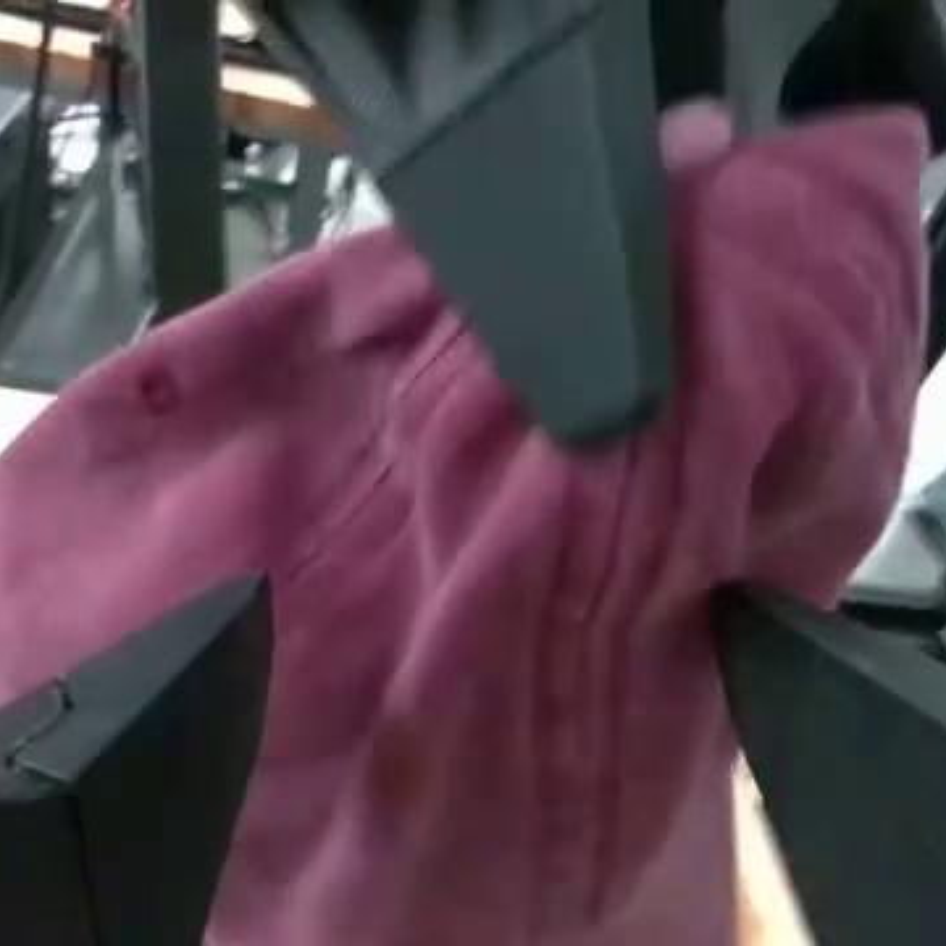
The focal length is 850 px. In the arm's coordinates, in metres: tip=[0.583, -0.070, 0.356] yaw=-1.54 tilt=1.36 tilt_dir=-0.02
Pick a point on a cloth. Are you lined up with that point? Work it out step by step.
Cloth: at (487, 802)
Going straight down, the gripper lands at: (499, 628)
Gap right in the image ≈ 0.003 m
Gap up in the image ≈ -0.015 m
Image right, in the arm's axes = (cos(yaw), sin(yaw)) = (cos(-1.54), sin(-1.54)) = (0.031, -1.000)
Image up, in the arm's axes = (-sin(yaw), cos(yaw)) = (1.000, 0.031)
Move = gap right · image right + gap up · image up = 0.003 · (0.031, -1.000) + (-0.015) · (1.000, 0.031) = (-0.015, -0.003) m
Goal = tip + move = (0.583, -0.070) + (-0.015, -0.003) = (0.568, -0.073) m
Distance to move = √((-0.015)² + (-0.003)²) = 0.015 m
Lined up (within 0.02 m)? 0.015 < 0.02, so yes
